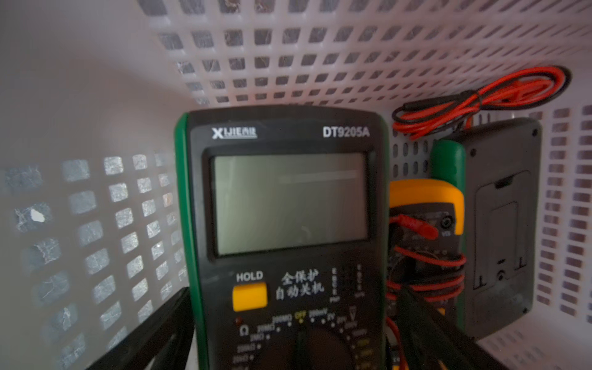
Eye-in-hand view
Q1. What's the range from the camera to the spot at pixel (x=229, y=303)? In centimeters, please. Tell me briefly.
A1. The spot at pixel (x=229, y=303) sits 7.7 cm from the camera.

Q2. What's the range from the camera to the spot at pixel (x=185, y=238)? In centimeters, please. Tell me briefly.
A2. The spot at pixel (x=185, y=238) sits 7.6 cm from the camera.

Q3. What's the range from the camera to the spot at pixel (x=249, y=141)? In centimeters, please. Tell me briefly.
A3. The spot at pixel (x=249, y=141) sits 7.5 cm from the camera.

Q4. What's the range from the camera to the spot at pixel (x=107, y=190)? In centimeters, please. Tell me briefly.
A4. The spot at pixel (x=107, y=190) sits 7.7 cm from the camera.

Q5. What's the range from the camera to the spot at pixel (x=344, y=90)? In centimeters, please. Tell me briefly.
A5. The spot at pixel (x=344, y=90) sits 12.8 cm from the camera.

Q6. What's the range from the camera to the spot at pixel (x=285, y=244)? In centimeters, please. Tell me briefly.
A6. The spot at pixel (x=285, y=244) sits 8.0 cm from the camera.

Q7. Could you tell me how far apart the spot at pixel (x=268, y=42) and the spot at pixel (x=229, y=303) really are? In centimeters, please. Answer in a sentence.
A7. The real-world distance between the spot at pixel (x=268, y=42) and the spot at pixel (x=229, y=303) is approximately 9.6 cm.

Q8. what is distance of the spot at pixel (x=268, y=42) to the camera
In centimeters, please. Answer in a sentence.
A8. From the lens, the spot at pixel (x=268, y=42) is about 8.3 cm away.

